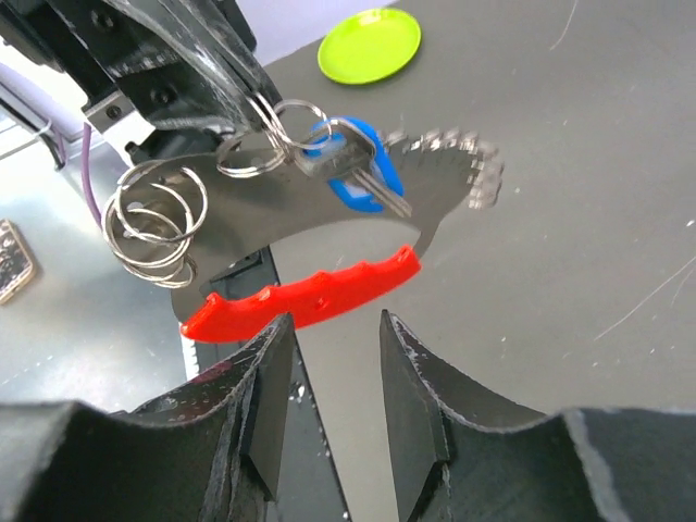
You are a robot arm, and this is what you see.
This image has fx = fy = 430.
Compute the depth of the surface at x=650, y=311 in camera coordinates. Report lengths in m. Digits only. 0.379
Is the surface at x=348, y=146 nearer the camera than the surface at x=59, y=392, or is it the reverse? surface at x=348, y=146
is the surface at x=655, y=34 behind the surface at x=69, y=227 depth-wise No.
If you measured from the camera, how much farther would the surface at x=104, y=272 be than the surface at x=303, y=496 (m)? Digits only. 0.182
